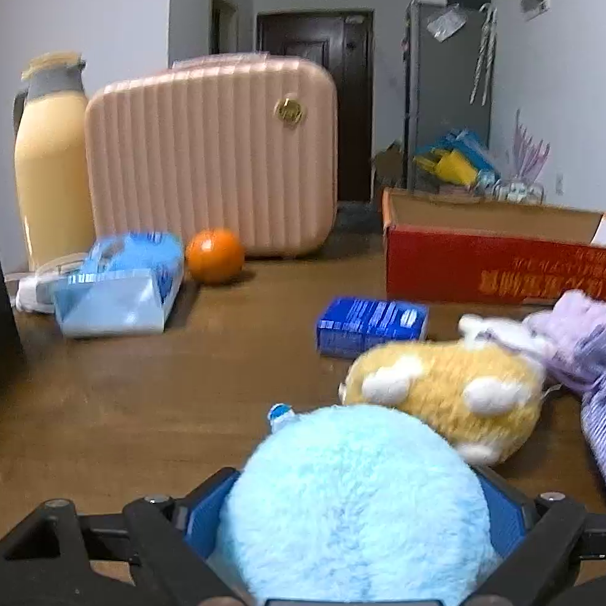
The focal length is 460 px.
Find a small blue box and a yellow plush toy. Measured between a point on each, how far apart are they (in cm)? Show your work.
Small blue box: at (372, 325), depth: about 32.0 cm
Yellow plush toy: at (452, 395), depth: about 21.2 cm
Gap in the image plane: about 5.4 cm
Depth gap = 32.0 - 21.2 = 10.8 cm
Straight-line distance = sqrt(gap in the image plane^2 + depth gap^2) = sqrt(5.4^2 + 10.8^2) = 12.1 cm
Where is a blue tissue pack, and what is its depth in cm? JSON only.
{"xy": [120, 285], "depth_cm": 34.0}
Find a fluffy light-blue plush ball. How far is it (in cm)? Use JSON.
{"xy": [360, 506], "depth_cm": 11.3}
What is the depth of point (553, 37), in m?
1.56
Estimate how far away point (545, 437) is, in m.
0.25
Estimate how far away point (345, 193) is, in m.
4.63
